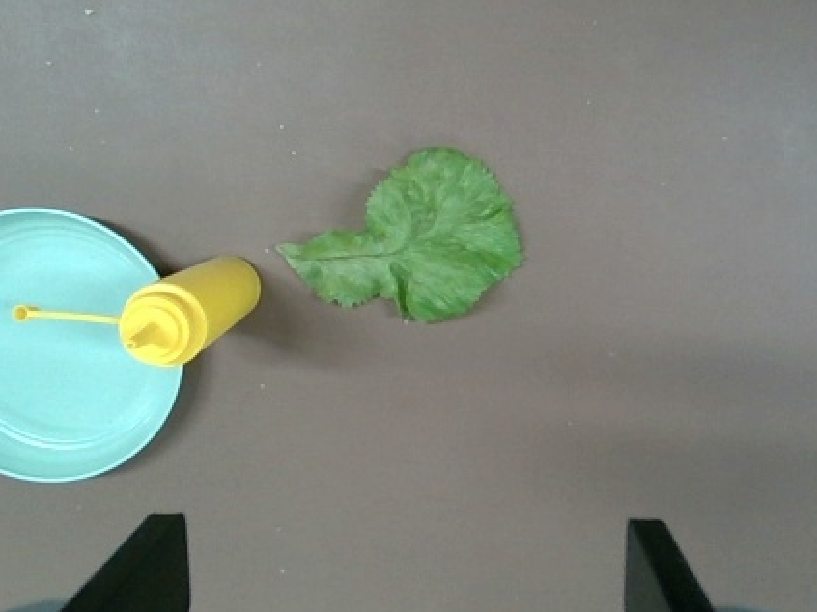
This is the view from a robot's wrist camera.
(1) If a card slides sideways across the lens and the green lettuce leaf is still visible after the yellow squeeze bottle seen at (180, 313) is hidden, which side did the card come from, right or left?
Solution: Left.
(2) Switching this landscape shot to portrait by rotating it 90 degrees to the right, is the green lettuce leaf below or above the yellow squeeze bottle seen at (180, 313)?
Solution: Below.
